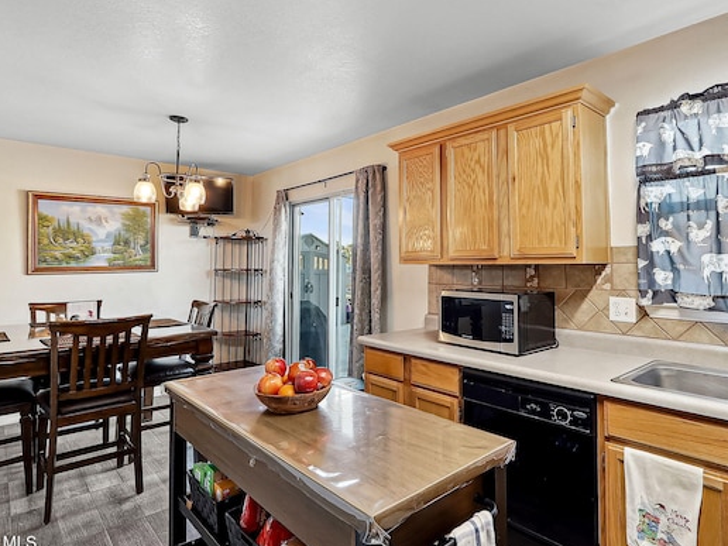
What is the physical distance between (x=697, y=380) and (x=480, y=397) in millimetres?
967

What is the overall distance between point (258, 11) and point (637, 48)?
1.92 m

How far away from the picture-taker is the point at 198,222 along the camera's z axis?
5248 millimetres

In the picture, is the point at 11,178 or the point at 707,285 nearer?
the point at 707,285

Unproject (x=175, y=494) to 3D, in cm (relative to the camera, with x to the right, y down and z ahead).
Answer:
(-77, 91, 185)

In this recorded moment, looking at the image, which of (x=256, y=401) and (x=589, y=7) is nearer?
(x=256, y=401)

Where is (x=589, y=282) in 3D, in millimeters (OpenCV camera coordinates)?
(1265, 55, 2383)

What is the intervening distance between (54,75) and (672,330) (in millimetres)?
3799

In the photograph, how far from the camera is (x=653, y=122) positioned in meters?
2.11

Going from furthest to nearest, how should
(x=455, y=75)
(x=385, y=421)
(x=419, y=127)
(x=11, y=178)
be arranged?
1. (x=11, y=178)
2. (x=419, y=127)
3. (x=455, y=75)
4. (x=385, y=421)

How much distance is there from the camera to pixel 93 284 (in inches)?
181

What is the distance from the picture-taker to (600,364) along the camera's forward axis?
201 centimetres

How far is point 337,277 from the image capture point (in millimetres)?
4587

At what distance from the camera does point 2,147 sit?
4.16 metres

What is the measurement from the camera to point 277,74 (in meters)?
2.70

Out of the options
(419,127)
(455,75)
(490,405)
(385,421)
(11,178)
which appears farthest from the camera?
(11,178)

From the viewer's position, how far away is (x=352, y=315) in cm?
380

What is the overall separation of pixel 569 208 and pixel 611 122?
1.98 feet

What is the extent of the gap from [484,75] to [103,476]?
11.7ft

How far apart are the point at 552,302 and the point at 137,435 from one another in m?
2.63

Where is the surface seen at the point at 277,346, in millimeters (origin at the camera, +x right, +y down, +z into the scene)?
(-982, 838, 5076)

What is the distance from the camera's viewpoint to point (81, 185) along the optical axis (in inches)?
179

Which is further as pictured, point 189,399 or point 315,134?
point 315,134
